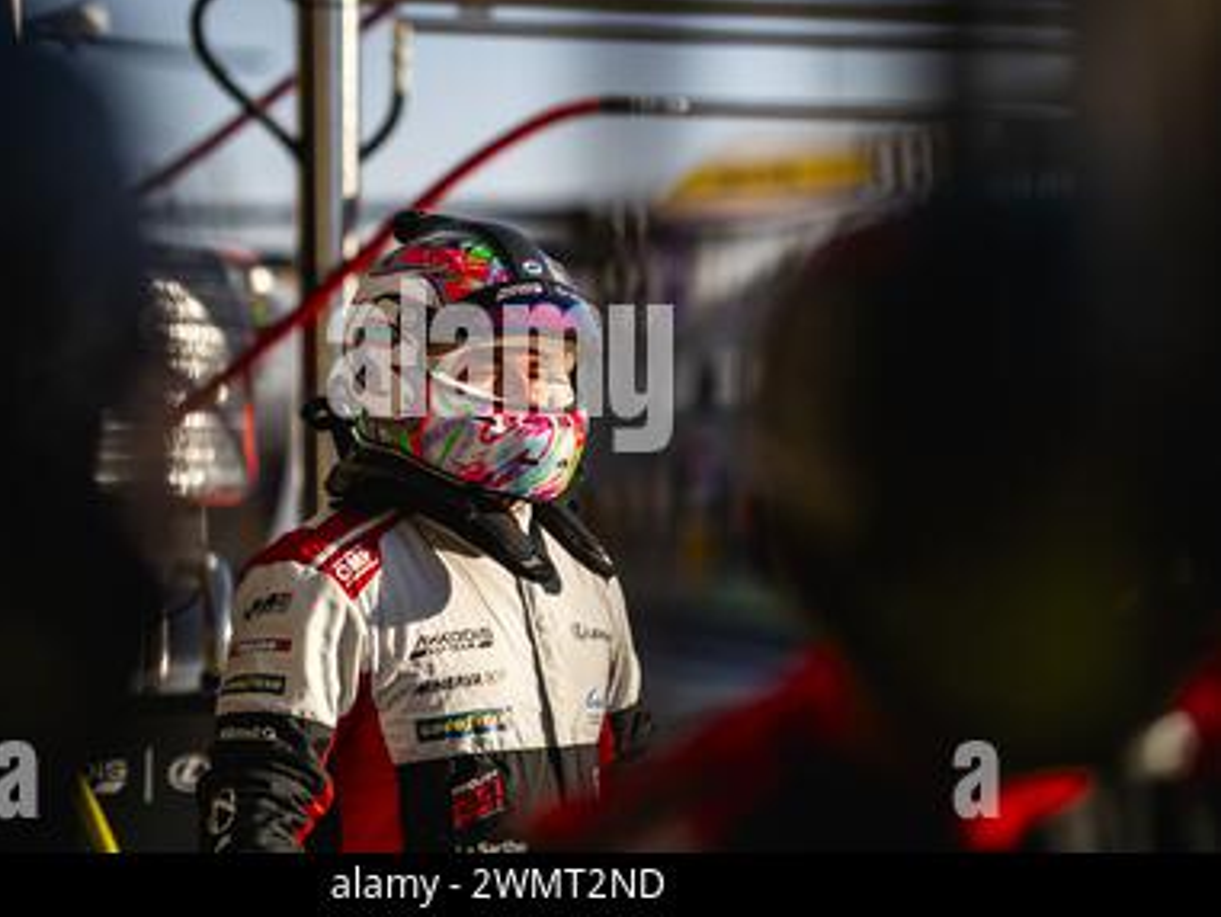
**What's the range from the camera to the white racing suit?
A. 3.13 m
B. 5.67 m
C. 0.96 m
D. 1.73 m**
A. 3.13 m

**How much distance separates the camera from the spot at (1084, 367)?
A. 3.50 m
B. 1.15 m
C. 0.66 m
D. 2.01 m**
D. 2.01 m

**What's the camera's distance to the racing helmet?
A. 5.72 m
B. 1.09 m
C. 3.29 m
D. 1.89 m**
C. 3.29 m

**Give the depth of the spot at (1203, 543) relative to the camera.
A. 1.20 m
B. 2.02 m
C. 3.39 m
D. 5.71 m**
B. 2.02 m

